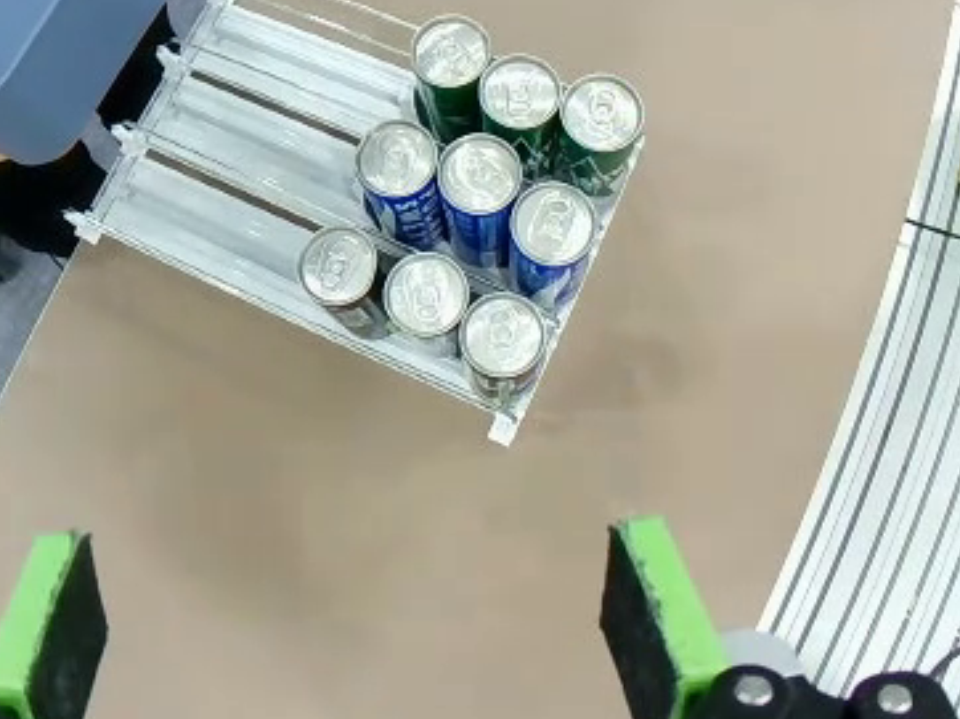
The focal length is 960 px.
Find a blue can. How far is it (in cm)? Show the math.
Position in the image: (399, 152)
Opposite edges: (364, 189), (435, 182)
Apparent size = sqrt((435 - 364)^2 + (189 - 182)^2) = 71 px
True size: about 4.4 cm
Distance from the camera = focal length * true size / apparent size = 960 * 4.4 / 71 = 59.5 cm
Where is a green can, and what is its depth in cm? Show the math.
Position in the image: (518, 86)
Opposite edges: (481, 118), (555, 118)
Apparent size = 555 - 481 = 74 px
True size: about 4.6 cm
Distance from the camera = focal length * true size / apparent size = 960 * 4.6 / 74 = 59.7 cm
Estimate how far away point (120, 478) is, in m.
0.70
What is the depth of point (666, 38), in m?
0.73
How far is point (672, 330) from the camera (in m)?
0.67
